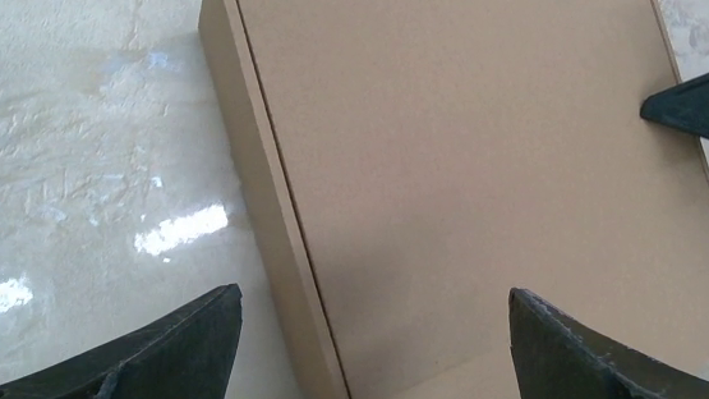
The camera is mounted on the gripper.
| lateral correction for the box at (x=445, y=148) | Right |
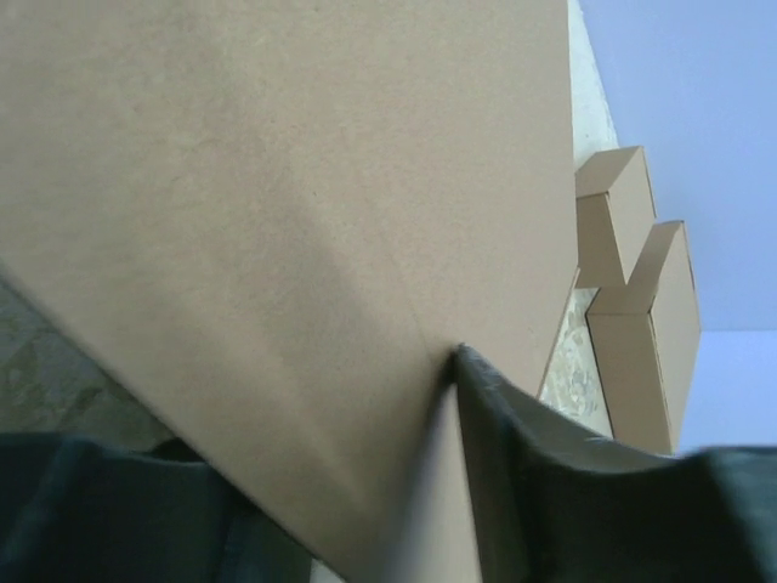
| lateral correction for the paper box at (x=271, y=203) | Left |
